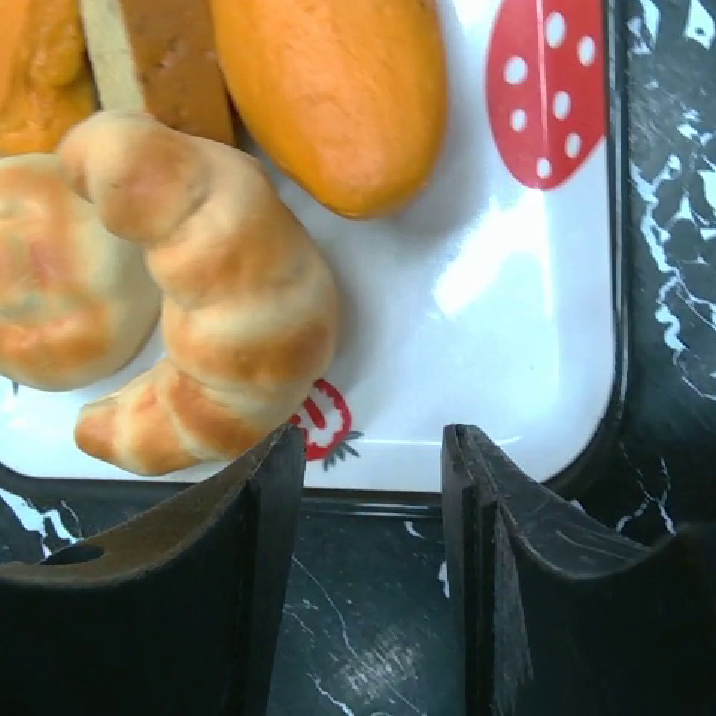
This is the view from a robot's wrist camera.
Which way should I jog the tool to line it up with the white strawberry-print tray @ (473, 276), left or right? right
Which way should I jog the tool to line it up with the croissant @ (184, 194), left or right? left
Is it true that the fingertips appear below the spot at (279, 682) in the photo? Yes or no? No
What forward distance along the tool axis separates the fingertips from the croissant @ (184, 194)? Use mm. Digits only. 51
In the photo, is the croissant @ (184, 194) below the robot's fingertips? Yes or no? No
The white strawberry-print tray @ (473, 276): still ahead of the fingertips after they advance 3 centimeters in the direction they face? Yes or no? Yes
